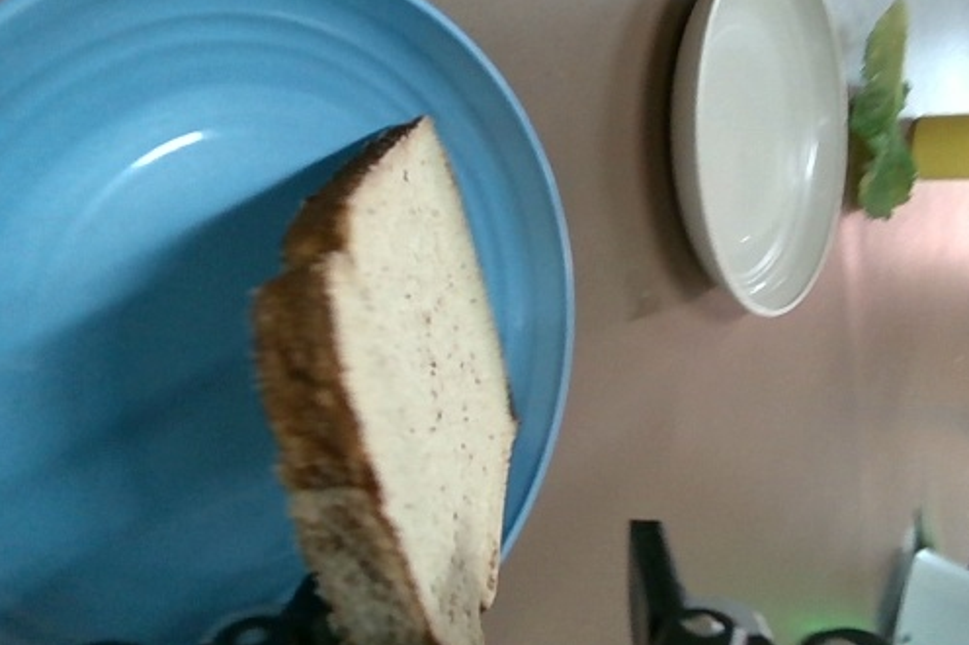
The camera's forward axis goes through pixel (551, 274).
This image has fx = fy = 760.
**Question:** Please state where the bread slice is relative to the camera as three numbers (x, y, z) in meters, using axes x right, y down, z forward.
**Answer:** -0.025, 0.015, 0.113

